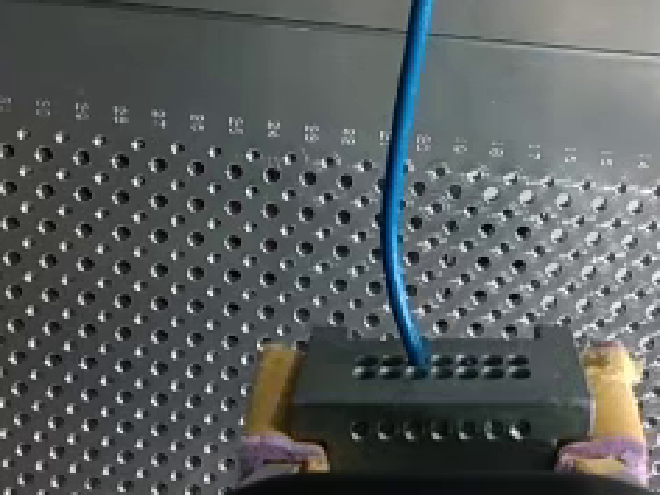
- the point at <518, 40>–the point at <311, 169> distance (centimetres): 13
- camera depth of the point at <658, 448> (centimetres): 49
- dist the point at <306, 278> to the point at <658, 448> (centimetres): 24
